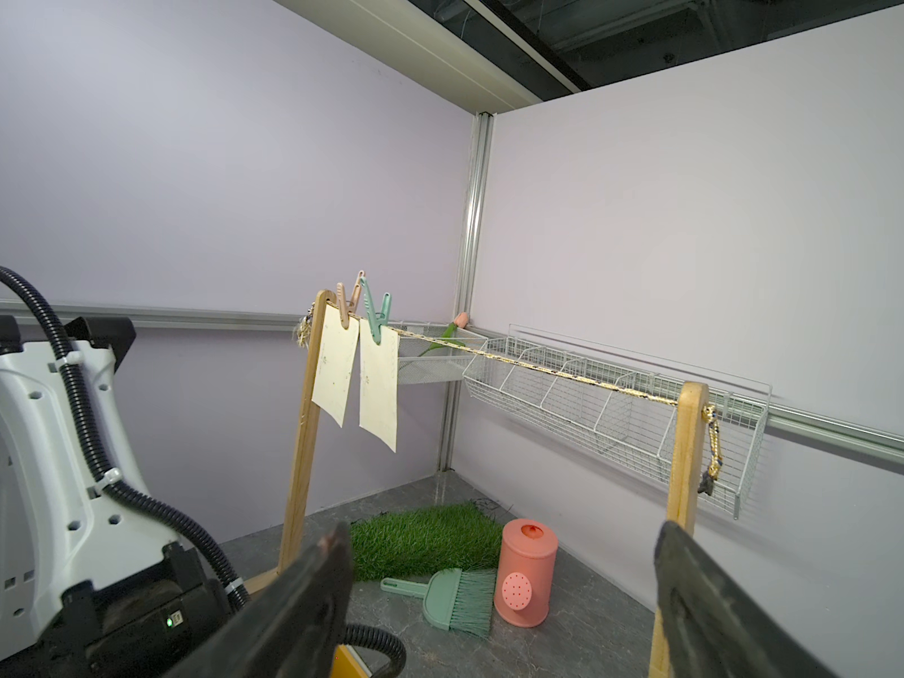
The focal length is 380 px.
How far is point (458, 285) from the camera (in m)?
1.089
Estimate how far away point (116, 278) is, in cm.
59.5
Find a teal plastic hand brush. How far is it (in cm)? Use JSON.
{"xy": [457, 594], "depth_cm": 64.9}
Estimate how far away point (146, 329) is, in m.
0.625
